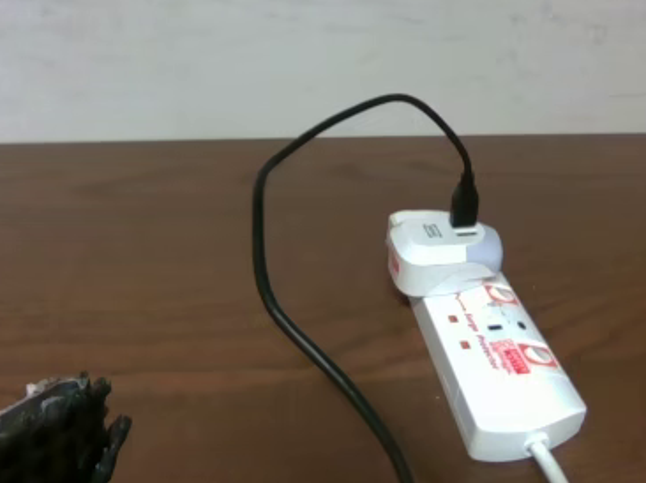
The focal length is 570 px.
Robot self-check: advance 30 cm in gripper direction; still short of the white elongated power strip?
nope
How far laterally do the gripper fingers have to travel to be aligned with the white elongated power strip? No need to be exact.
right: 7 cm
